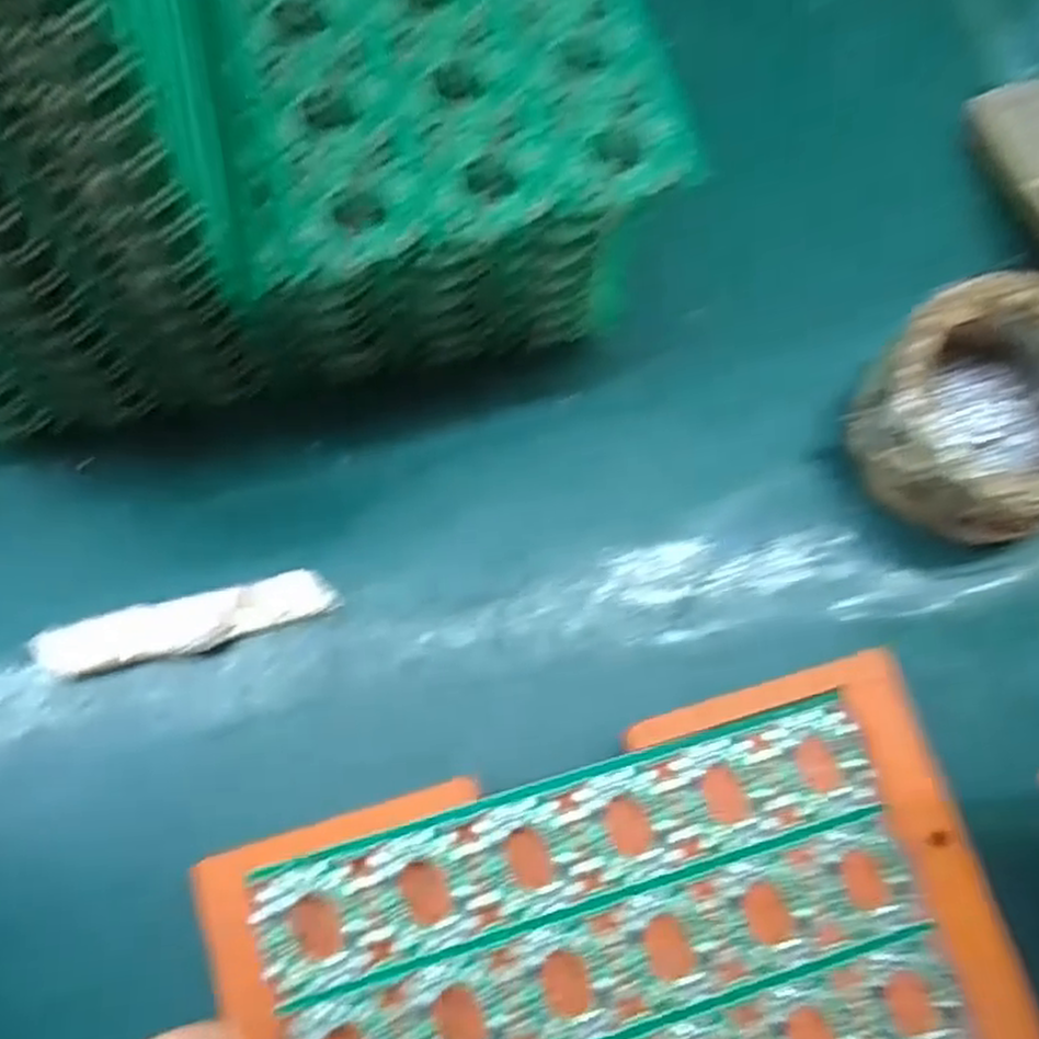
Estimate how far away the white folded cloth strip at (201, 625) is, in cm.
30.4
